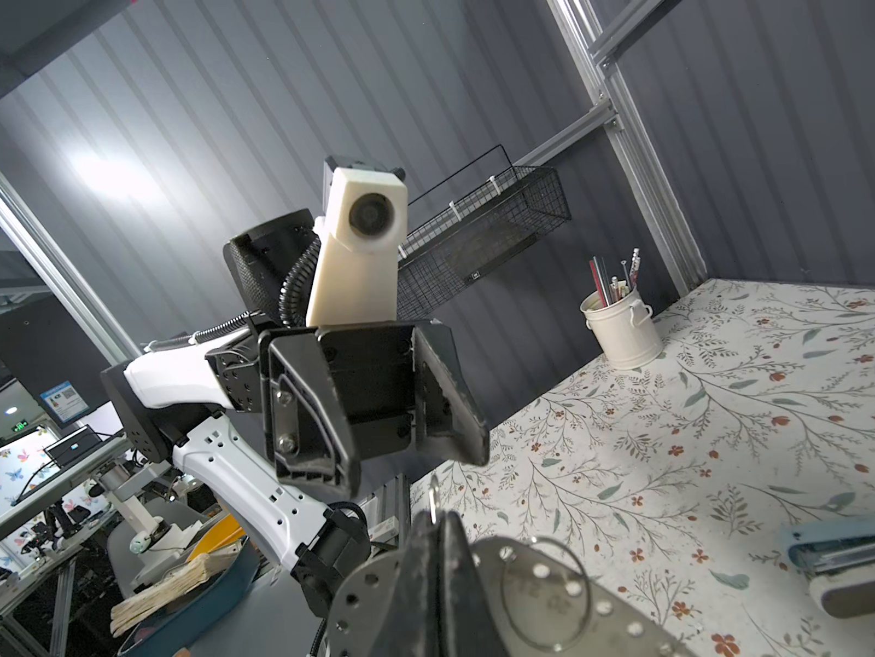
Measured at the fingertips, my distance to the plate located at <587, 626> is 1.6in.
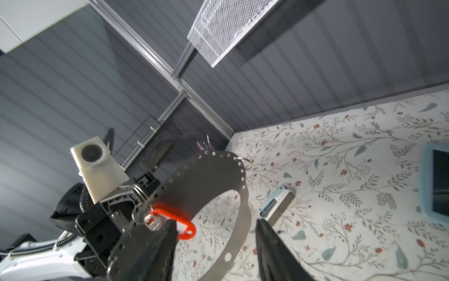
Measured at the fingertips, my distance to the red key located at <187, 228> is 2.6in.
